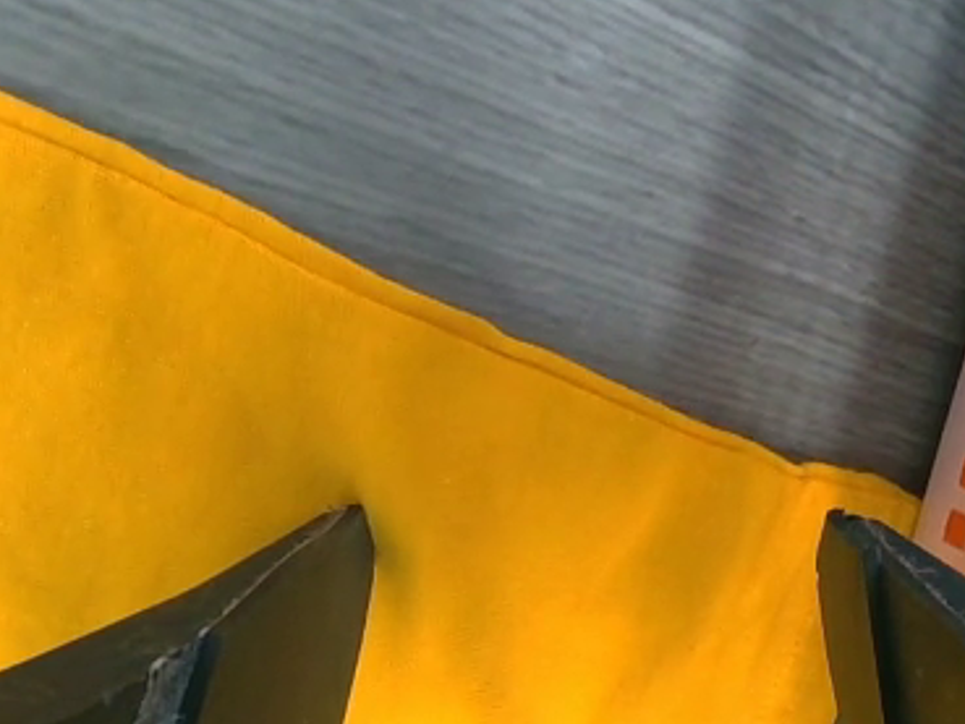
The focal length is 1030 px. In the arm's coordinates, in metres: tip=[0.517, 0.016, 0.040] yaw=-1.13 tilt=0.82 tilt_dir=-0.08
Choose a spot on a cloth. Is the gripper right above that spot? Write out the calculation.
Cloth: pixel (69, 380)
Going straight down, the gripper lands at: (539, 512)
Error right in the picture ≈ -0.066 m
Error up in the picture ≈ 0.026 m
Picture right, in the arm's axes = (cos(yaw), sin(yaw)) = (cos(-1.13), sin(-1.13)) = (0.427, -0.904)
Picture up, in the arm's axes = (-sin(yaw), cos(yaw)) = (0.904, 0.427)
Move = error right × picture right + error up × picture up = -0.066 × (0.427, -0.904) + 0.026 × (0.904, 0.427) = (-0.005, 0.071) m
Goal = tip + move = (0.517, 0.016) + (-0.005, 0.071) = (0.512, 0.087) m
Length of the move = √((-0.005)² + 0.071²) = 0.071 m
Lined up (within 0.02 m)? 0.071 ≥ 0.02, so no
